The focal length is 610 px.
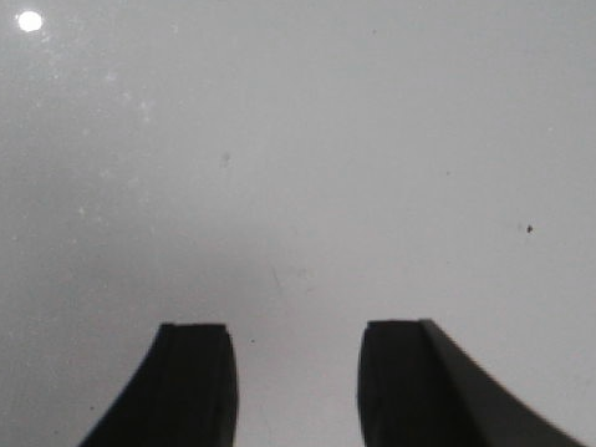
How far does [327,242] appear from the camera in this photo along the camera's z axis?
10.91 inches

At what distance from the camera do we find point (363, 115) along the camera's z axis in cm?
29.8

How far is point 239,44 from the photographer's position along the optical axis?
0.962 feet

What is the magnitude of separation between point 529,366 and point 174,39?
0.22 m

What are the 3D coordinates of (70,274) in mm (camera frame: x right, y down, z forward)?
(-93, 21, 249)

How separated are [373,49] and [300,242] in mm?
109

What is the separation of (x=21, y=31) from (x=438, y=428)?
263mm

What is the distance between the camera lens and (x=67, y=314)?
0.804 feet

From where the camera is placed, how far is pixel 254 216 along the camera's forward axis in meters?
0.27

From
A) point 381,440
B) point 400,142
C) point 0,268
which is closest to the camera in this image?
point 381,440

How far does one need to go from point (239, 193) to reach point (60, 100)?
0.290ft

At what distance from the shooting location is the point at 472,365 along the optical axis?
0.09 m

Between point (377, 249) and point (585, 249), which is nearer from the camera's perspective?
point (377, 249)

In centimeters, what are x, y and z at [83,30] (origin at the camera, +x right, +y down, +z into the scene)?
(-9.8, -8.8, 27.7)

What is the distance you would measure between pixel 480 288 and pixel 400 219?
0.05 meters

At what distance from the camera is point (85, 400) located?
23.8 cm

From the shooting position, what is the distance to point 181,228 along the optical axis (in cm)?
26.4

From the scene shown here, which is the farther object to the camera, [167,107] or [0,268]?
[167,107]

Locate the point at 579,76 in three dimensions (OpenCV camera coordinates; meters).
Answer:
(0.151, -0.079, 0.333)

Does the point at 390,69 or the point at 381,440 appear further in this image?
the point at 390,69

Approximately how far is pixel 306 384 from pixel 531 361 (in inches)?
4.14

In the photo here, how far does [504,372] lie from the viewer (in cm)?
27.9

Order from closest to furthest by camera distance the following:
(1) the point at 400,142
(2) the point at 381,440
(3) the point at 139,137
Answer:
(2) the point at 381,440 → (3) the point at 139,137 → (1) the point at 400,142
